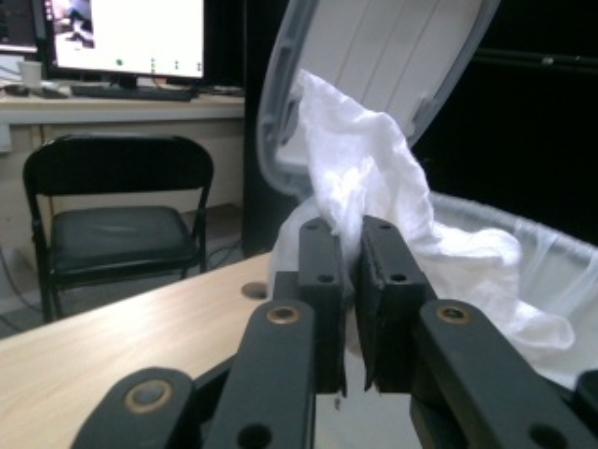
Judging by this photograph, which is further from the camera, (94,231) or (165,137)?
(94,231)

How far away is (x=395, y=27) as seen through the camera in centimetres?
25.0

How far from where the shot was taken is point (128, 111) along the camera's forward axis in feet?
5.095

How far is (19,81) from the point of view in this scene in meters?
1.563

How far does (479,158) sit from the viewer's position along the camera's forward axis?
1332mm

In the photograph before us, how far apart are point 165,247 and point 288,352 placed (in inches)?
47.48

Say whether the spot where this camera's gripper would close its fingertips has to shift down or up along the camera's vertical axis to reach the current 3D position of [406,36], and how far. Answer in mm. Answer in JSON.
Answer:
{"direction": "up", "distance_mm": 130}

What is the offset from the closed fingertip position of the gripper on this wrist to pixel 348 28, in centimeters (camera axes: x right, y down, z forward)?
(1.6, -11.7, 11.2)

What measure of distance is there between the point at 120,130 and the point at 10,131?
0.360 m

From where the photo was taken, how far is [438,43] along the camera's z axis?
286 mm

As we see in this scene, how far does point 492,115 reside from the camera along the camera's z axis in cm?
129.0

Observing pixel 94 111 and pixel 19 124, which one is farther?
pixel 94 111

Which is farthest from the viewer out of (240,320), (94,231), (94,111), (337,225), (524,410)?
(94,111)

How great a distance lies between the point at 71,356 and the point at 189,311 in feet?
0.479

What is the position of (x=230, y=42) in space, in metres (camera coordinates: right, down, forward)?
(-0.319, -0.857, 1.909)

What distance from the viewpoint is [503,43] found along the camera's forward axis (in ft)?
4.166

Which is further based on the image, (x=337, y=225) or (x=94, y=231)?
(x=94, y=231)

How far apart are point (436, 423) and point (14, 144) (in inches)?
64.84

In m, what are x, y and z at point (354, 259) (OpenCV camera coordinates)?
(0.013, 0.008, 0.097)

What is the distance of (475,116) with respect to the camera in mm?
1331

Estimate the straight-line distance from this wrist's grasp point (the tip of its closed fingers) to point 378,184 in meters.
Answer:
0.024

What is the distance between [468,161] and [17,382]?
1.333m

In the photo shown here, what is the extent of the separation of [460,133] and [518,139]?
19.2cm

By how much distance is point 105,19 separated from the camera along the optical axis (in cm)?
149.5

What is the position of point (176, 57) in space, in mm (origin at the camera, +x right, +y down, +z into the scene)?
(-510, -698, 1697)

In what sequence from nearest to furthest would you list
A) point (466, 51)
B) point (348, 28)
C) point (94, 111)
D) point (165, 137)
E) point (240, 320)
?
point (348, 28) → point (466, 51) → point (240, 320) → point (165, 137) → point (94, 111)

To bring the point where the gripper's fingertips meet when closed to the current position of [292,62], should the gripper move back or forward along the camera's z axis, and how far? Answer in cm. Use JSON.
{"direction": "forward", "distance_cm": 8.4}
